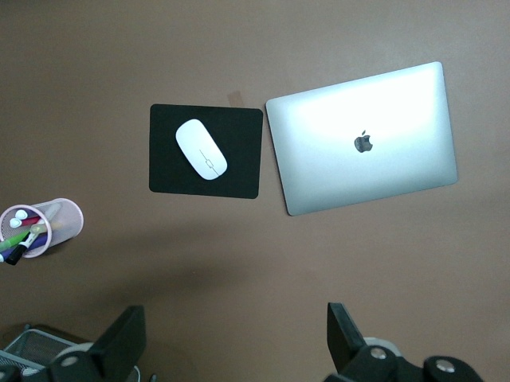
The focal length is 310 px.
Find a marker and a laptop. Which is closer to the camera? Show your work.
Marker: at (14, 222), depth ~ 47.3 cm
Laptop: at (363, 139), depth ~ 53.6 cm
Compare the depths: 47.3 < 53.6
Answer: marker
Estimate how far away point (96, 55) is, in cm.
55.3
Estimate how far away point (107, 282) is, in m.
0.611
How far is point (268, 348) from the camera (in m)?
0.609
